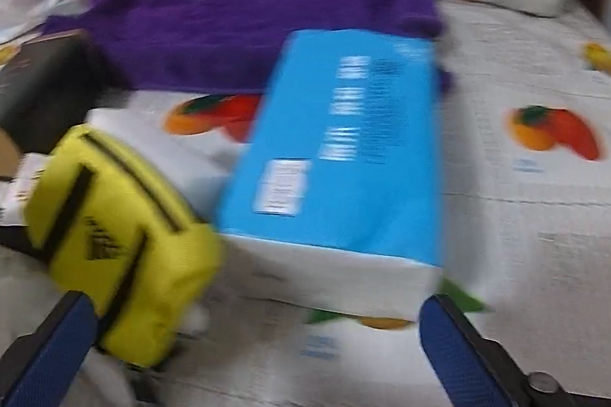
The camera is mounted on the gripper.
Query: In relation to the blue tissue pack at (x=329, y=217), is the purple cloth at (x=200, y=26) right or left in the image?
Result: left
Query: From the camera's view, compared with the blue tissue pack at (x=329, y=217), is the yellow pouch at (x=114, y=235) right or left?
Result: left
Query: For the purple cloth at (x=200, y=26) to reach the blue tissue pack at (x=329, y=217), which depth direction relative to the camera is needed: farther or closer?
Result: closer
Query: Is the blue tissue pack at (x=329, y=217) too wide relative to a 0.2 meters gripper opening? Yes or no?
Result: no
Query: Relative to where the purple cloth at (x=200, y=26) is in the frame, is the yellow pouch at (x=114, y=235) up or down?
Result: down
Query: On screen, must the blue tissue pack at (x=329, y=217) move down or up to reach the purple cloth at (x=200, y=26)?
Result: up
Query: If a person carried the purple cloth at (x=200, y=26) to the yellow pouch at (x=114, y=235), would they be moving it farther from the camera or closer to the camera?
Result: closer
